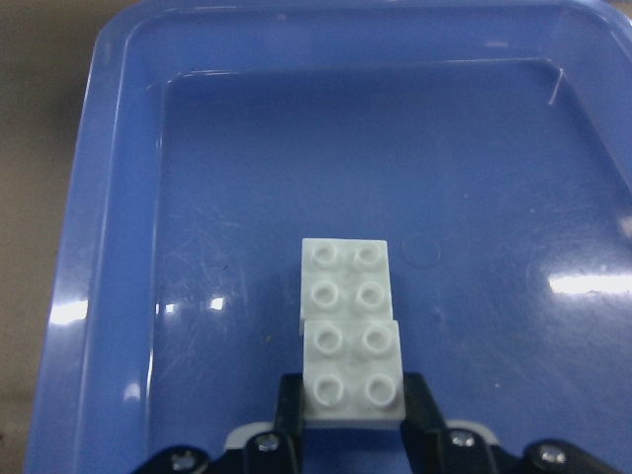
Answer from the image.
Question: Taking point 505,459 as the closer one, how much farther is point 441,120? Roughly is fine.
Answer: 120 millimeters

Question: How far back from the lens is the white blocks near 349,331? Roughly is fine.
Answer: 151 millimeters

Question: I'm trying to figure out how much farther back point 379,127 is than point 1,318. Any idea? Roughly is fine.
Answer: 57 millimeters

